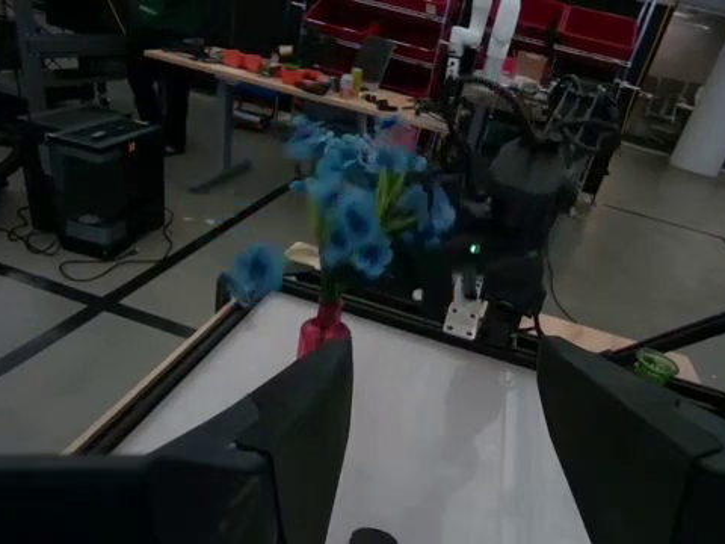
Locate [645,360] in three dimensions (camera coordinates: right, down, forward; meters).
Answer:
(0.361, 0.112, 0.589)

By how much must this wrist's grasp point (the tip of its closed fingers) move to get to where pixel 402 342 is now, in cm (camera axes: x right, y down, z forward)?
(4.2, 8.6, 63.0)

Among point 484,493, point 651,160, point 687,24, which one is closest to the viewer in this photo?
point 484,493

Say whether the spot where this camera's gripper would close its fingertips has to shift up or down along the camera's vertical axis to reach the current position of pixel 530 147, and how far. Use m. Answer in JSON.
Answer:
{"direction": "up", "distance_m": 0.134}

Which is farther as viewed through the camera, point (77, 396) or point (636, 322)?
point (636, 322)

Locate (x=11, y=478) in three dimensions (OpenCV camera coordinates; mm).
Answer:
(-25, 15, 36)

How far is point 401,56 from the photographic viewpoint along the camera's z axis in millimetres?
3583

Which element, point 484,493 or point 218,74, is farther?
point 218,74

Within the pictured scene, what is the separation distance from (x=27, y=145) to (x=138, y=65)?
1432 mm

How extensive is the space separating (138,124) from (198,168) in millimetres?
1085

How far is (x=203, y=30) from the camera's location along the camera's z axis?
3.686 meters

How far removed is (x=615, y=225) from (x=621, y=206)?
0.700 meters

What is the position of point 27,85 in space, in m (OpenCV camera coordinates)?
(-1.998, -1.122, 3.120)

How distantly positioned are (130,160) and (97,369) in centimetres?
104.7

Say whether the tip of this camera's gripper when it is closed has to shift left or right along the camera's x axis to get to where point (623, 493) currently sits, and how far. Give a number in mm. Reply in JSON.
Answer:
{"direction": "right", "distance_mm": 19}

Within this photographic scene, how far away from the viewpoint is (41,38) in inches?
122.81

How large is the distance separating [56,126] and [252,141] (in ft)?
7.372

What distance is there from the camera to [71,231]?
7.848 feet

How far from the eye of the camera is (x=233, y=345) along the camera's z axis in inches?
26.47

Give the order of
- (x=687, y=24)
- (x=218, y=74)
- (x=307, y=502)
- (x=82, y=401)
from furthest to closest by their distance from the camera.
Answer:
(x=687, y=24), (x=218, y=74), (x=82, y=401), (x=307, y=502)

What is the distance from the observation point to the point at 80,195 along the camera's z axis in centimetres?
231.4

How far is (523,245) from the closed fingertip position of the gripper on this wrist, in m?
0.390

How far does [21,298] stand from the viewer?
2.043 metres

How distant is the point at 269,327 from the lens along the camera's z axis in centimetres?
72.0

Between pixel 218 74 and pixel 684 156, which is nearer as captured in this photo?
pixel 218 74

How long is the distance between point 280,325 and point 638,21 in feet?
12.825

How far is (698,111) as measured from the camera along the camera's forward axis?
494.9 centimetres
